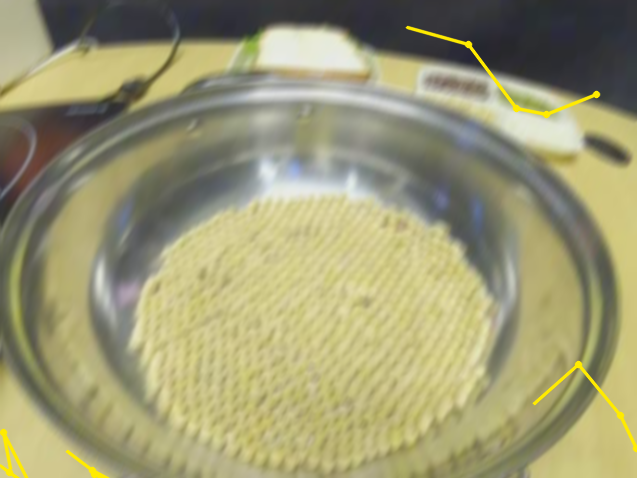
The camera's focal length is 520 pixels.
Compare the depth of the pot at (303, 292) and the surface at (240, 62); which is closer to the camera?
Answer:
The pot at (303, 292).
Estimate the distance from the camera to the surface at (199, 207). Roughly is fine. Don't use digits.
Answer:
Twenty-nine centimetres.
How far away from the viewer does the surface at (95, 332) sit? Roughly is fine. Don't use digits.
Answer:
Twenty-one centimetres.
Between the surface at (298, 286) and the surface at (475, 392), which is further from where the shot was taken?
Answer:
The surface at (298, 286).
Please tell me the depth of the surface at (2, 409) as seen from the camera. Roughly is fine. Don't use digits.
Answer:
Twenty-one centimetres.
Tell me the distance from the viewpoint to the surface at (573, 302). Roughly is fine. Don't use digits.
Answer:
Twenty-one centimetres.
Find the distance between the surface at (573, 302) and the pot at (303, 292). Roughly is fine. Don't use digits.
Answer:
Thirteen centimetres.
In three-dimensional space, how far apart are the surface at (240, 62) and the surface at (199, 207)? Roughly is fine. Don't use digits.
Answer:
Thirty-two centimetres.
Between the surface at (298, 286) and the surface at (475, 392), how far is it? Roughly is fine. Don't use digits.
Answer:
Eleven centimetres.
